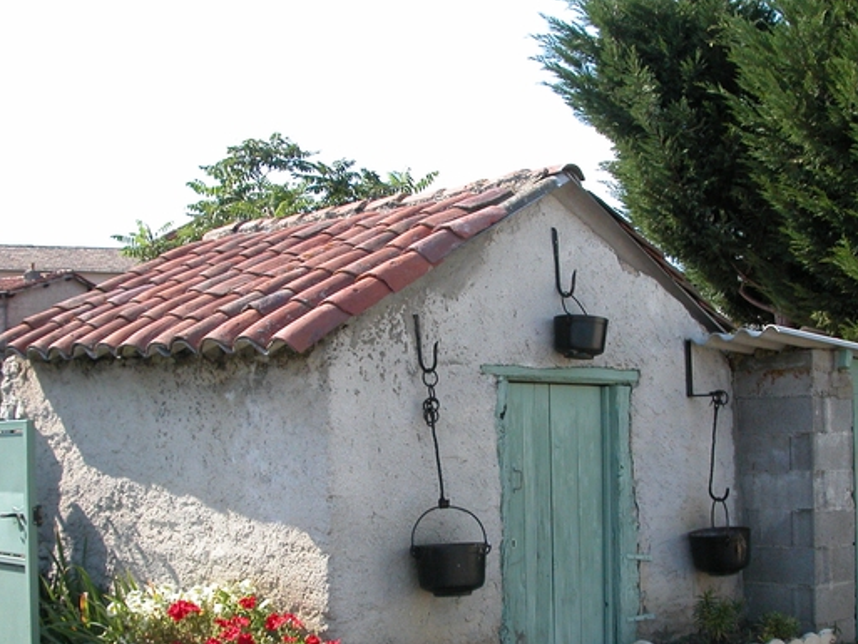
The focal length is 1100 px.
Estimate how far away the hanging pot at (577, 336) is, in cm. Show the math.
Edge pixels: (553, 335), (606, 335)
Physical span ~ 32.6 cm
Span in pixels = 606 - 553 = 53 px
Depth = focal length * physical span / span in pixels = 1100 * 32.6 / 53 = 676.6 cm
